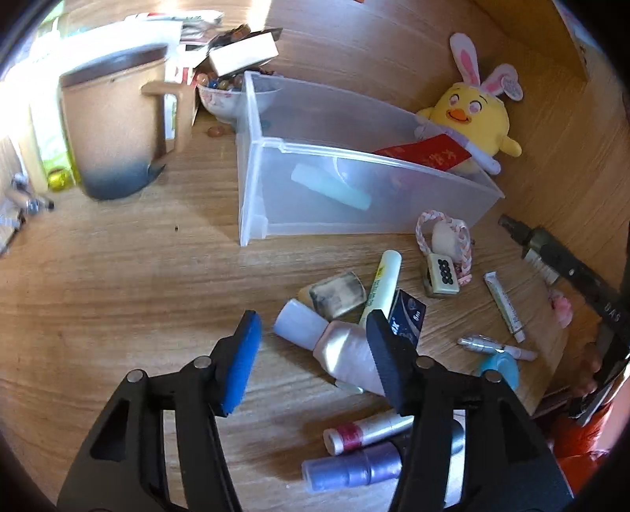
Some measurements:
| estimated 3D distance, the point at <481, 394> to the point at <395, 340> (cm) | 4.1 |
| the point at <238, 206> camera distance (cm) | 17.8 |
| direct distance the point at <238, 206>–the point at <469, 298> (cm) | 21.9 |
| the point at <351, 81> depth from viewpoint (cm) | 31.6 |
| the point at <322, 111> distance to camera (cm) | 24.1 |
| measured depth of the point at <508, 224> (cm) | 19.0 |
